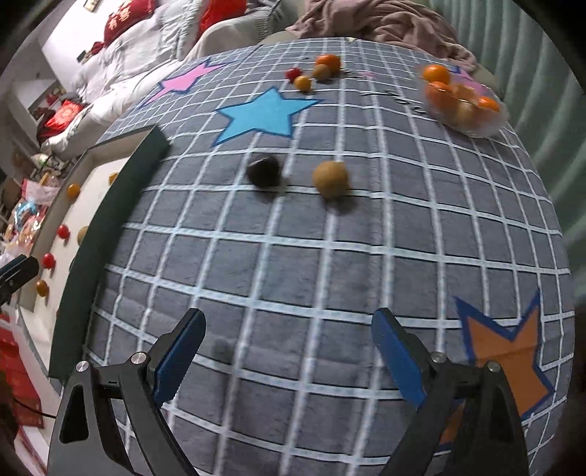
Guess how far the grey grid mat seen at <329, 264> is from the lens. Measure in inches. roughly 5.3 in
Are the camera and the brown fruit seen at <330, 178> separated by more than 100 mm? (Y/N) Y
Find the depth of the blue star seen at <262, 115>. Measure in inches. roughly 8.5 in
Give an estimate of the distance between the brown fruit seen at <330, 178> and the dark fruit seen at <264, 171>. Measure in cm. roughly 4.8 cm
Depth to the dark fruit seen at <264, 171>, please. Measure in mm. roughly 154 mm
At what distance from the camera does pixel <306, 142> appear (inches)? roughly 7.2 in
